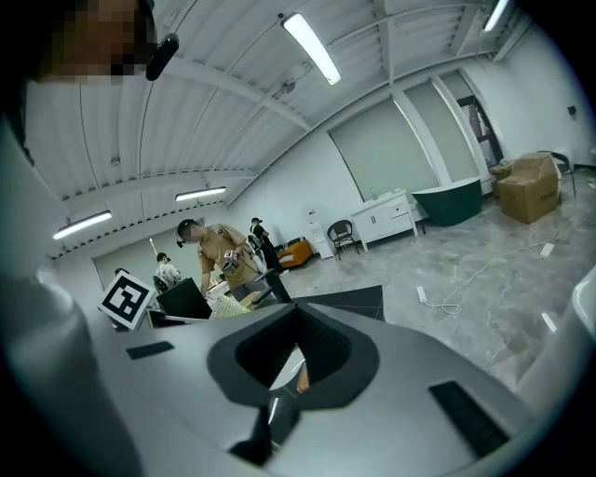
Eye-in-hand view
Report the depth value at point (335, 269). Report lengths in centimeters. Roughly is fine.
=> 241 centimeters.
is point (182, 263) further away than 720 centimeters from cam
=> Nope.
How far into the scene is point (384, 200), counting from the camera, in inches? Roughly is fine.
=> 82 inches.
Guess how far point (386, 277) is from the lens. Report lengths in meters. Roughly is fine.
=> 1.51 meters.
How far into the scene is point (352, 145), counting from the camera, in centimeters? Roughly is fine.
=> 256 centimeters.
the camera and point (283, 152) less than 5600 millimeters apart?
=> Yep.
